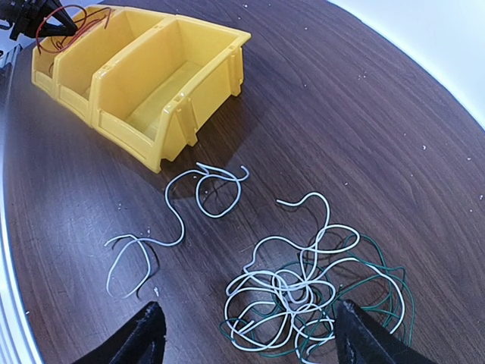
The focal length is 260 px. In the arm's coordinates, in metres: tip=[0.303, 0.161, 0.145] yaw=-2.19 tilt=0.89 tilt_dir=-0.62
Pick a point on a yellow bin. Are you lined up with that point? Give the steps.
Yellow bin: at (145, 79)
Where the gripper would land, going straight down: (251, 310)
Error right in the picture: about -0.130 m
Error up in the picture: about 0.262 m
Picture right, in the arm's axes = (cos(yaw), sin(yaw)) = (cos(-2.19), sin(-2.19)) = (-0.580, -0.814)
Picture up, in the arm's axes = (-sin(yaw), cos(yaw)) = (0.814, -0.580)
Move = error right * picture right + error up * picture up = -0.130 * (-0.580, -0.814) + 0.262 * (0.814, -0.580) = (0.289, -0.046) m
Goal = tip + move = (0.303, 0.161) + (0.289, -0.046) = (0.592, 0.115) m
Distance to move = sqrt(0.289^2 + (-0.046)^2) = 0.293 m
Lined up (within 0.02 m)? 0.293 >= 0.02, so no
